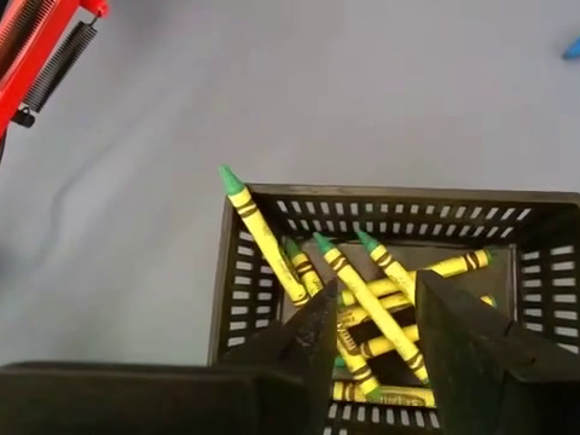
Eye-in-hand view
Give me the range from the camera to the surface at column 87, row 157.
[A] 493 millimeters
[B] 263 millimeters
[C] 922 millimeters
[B]
Measure how far the surface at column 428, row 307 and the surface at column 233, row 52 are from each other.
[A] 120 millimeters
[B] 407 millimeters
[C] 221 millimeters
[D] 65 millimeters
[C]
Estimate the distance from the camera to the surface at column 131, row 146.
[A] 480 millimeters
[B] 258 millimeters
[B]
At what distance from the camera does the surface at column 122, row 183 appear?
[A] 254 millimeters
[B] 163 millimeters
[C] 104 millimeters
[A]
